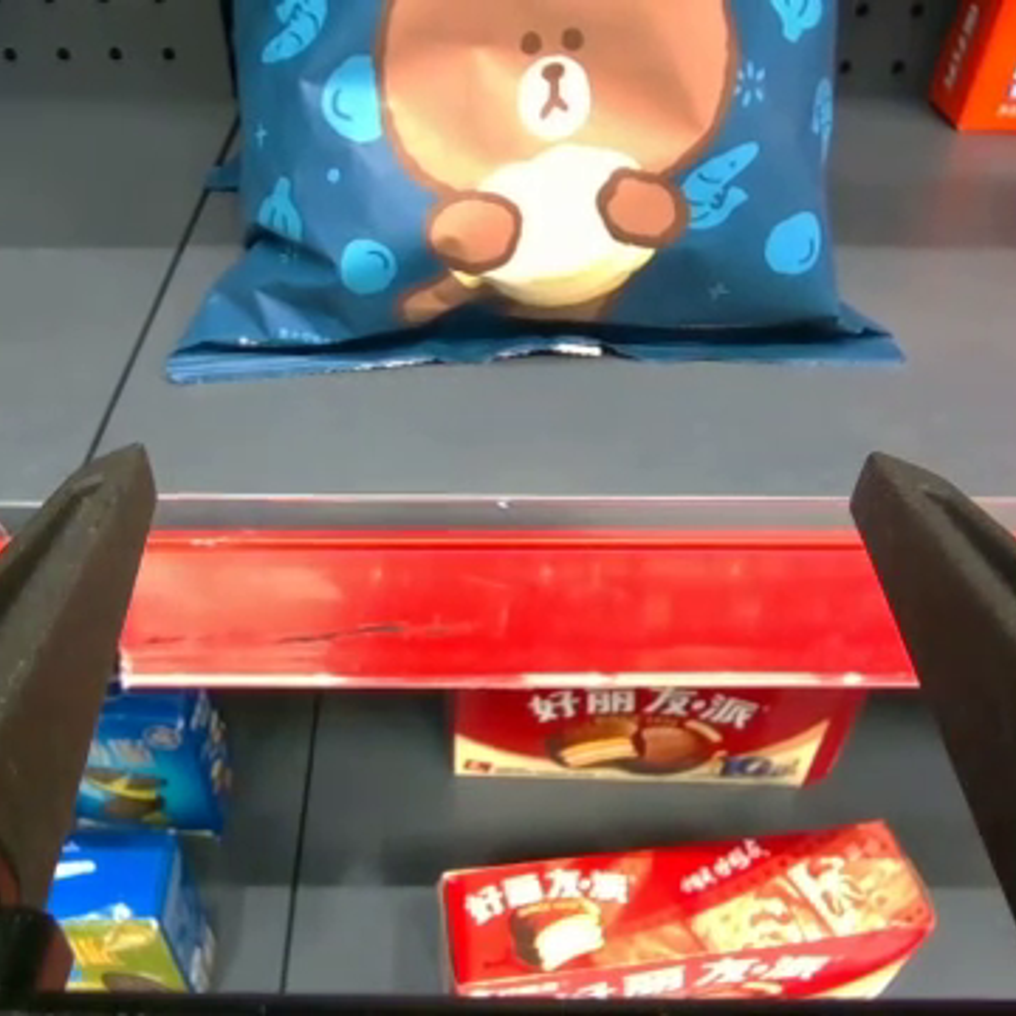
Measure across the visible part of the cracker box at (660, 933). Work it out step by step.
True size ~ 23.7 cm
Opposite edges: (451, 958), (928, 903)
Size in pixels = sqrt((928 - 451)**2 + (958 - 903)**2) = 480 px
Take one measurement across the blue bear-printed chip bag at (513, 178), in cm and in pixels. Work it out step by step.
True size ~ 16.0 cm
Opposite edges: (242, 189), (823, 166)
Size in pixels = sqrt((823 - 242)**2 + (189 - 166)**2) = 581 px
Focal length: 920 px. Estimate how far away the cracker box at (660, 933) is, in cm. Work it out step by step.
Distance from the camera = focal length * true size / size in pixels = 920 * 23.7 / 480 = 45.4 cm
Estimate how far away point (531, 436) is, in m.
0.247
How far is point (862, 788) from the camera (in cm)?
60.1
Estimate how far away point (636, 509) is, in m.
0.226
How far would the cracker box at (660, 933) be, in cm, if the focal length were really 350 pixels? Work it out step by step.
Distance from the camera = focal length * true size / size in pixels = 350 * 23.7 / 480 = 17.3 cm
